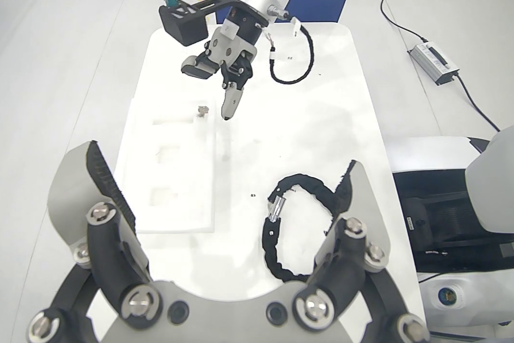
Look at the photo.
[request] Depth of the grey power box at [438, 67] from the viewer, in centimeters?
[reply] Roughly 127 centimeters.
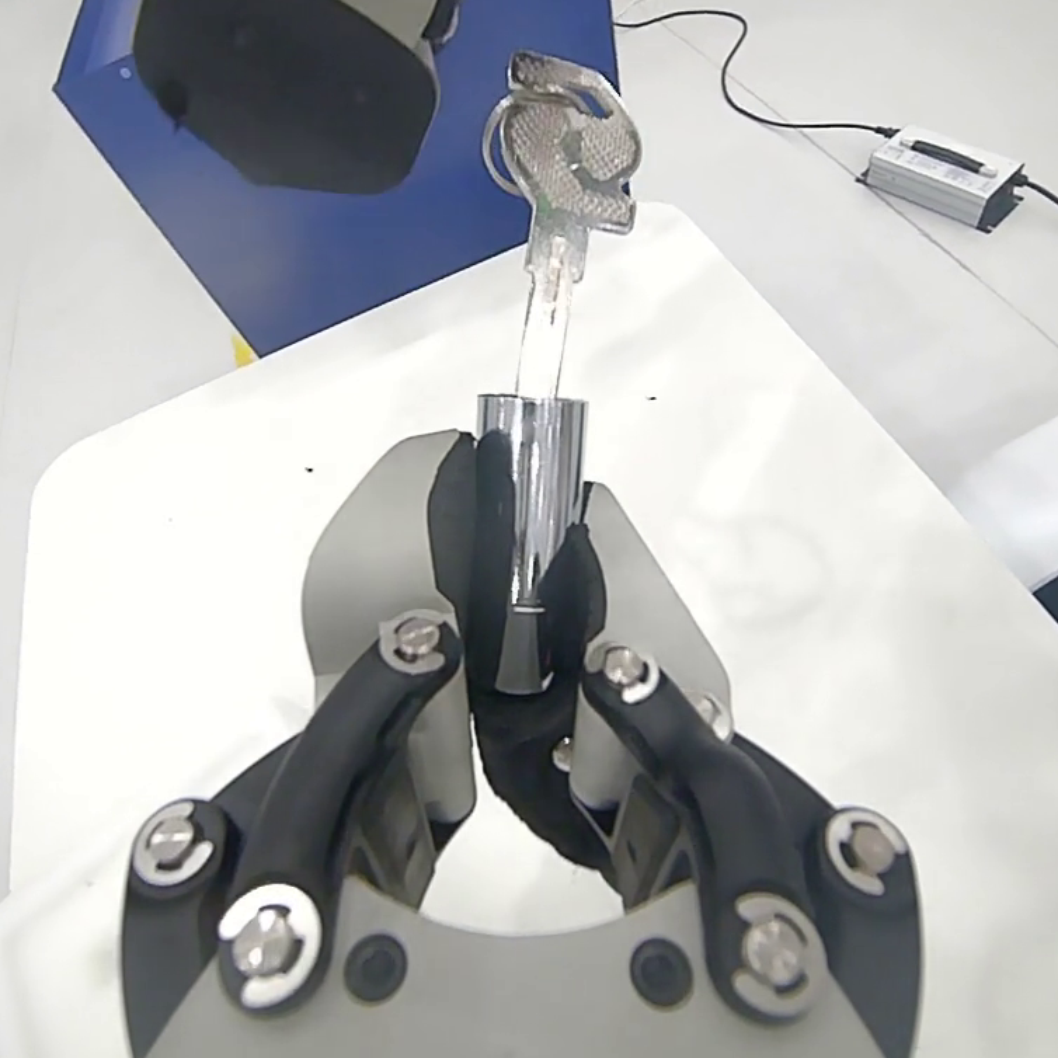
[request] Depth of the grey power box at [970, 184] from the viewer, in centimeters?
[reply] Roughly 124 centimeters.
